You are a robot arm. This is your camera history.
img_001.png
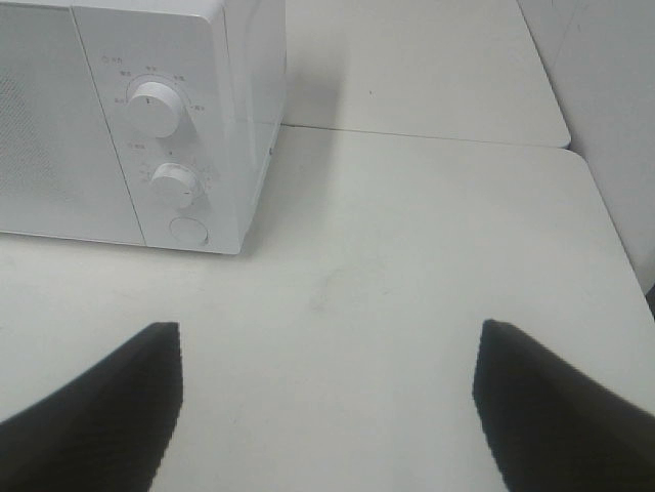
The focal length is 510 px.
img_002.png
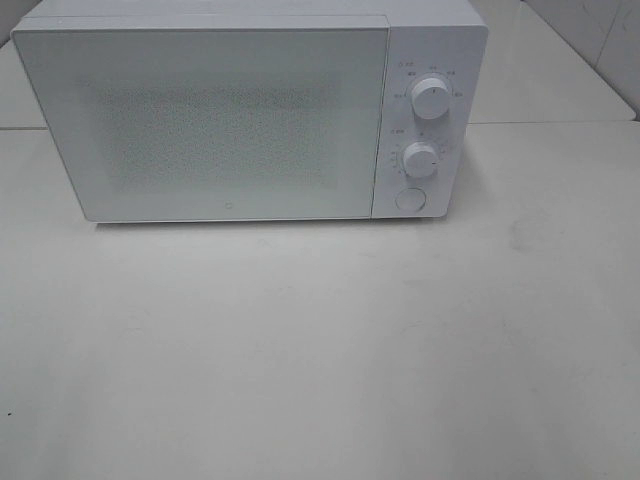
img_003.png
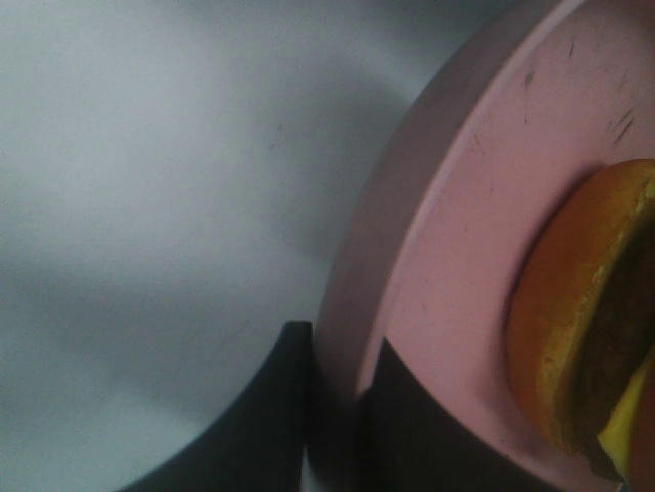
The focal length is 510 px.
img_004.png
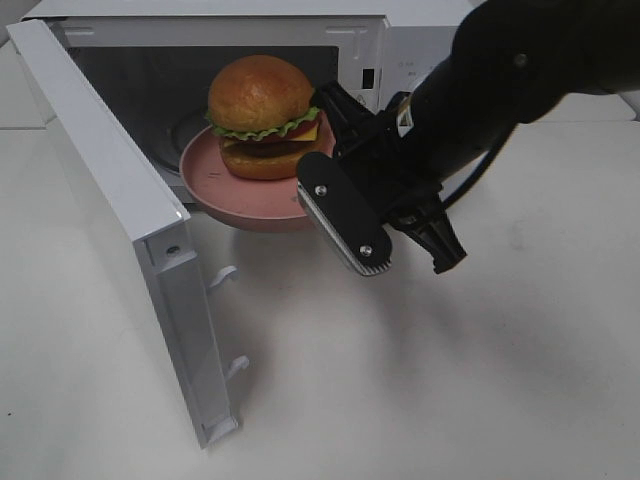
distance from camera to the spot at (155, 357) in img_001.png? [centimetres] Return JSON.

{"answer_cm": 10.1}

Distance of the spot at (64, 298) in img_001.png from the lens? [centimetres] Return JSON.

{"answer_cm": 47.5}

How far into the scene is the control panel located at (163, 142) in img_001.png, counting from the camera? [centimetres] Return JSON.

{"answer_cm": 39.5}

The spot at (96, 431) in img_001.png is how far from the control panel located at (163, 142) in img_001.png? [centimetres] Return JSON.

{"answer_cm": 34.3}

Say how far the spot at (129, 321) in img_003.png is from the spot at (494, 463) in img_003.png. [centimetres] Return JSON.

{"answer_cm": 19.8}

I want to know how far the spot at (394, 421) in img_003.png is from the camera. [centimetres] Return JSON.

{"answer_cm": 7.6}

